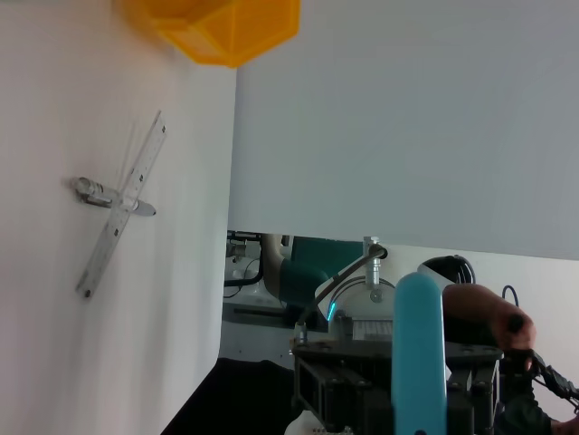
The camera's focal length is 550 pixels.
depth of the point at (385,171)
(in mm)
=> About 818 mm.
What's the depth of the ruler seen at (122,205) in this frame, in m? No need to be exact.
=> Maybe 0.42 m.
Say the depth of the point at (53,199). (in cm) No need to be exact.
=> Maybe 34 cm.
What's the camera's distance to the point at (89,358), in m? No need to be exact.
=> About 0.41 m.
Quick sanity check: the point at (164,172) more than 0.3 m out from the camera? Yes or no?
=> Yes
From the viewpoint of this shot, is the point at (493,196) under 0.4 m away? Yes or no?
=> No
